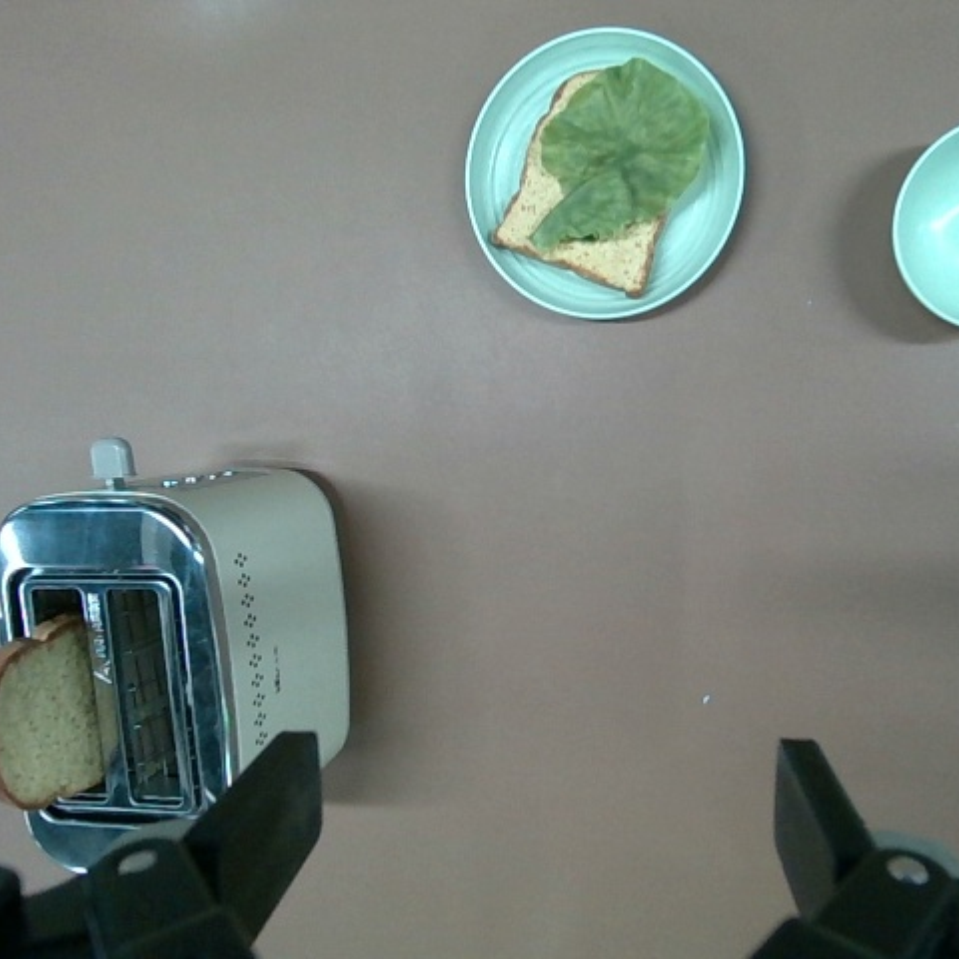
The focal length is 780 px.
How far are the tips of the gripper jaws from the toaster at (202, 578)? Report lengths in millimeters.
Roughly 369 millimeters.
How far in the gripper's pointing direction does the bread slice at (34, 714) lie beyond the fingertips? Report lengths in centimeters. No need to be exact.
29 centimeters forward.
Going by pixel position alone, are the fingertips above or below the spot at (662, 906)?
Above.
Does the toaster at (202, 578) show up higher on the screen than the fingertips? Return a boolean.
True.
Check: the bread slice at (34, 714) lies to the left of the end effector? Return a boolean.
True
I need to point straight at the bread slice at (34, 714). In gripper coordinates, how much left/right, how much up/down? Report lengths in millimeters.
326 millimeters left, 98 millimeters down.
